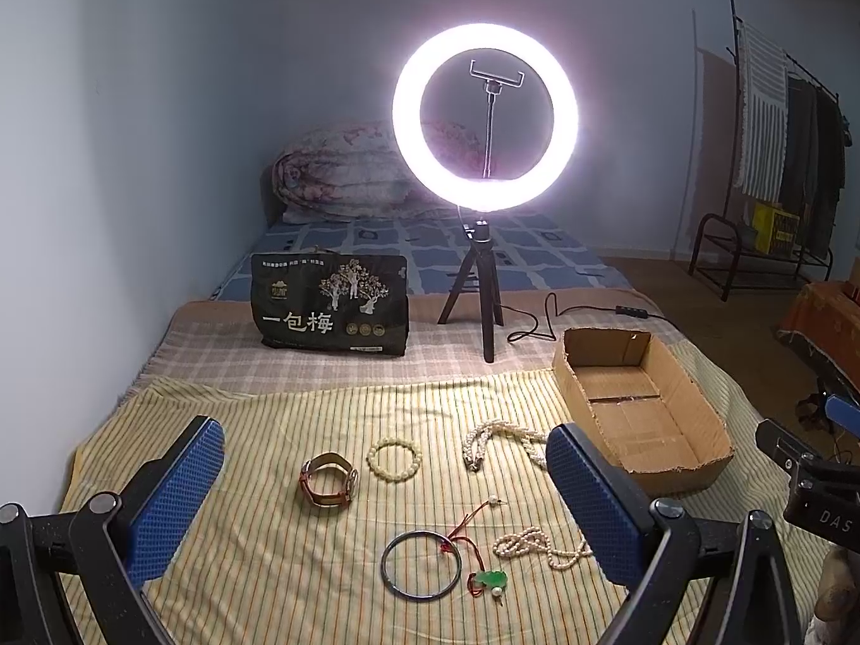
In the photo, is the cardboard box at x=623, y=387 right or left of the small tripod at x=479, y=256? Answer: right
quick one: does the black printed bag at x=328, y=302 move right or left to get to the cardboard box at x=623, y=387? Answer: right
Left or right: which way does the small tripod at x=479, y=256 travel to reach the red-strapped wristwatch at x=325, y=461 in this shot? Answer: left
Answer down or up: on screen, which way is the red-strapped wristwatch at x=325, y=461 from the black printed bag at x=328, y=302? Answer: down
Which way, left or right, should the striped cloth at x=272, y=598 be dragged across the image to reach the cardboard box at x=623, y=387? Answer: right
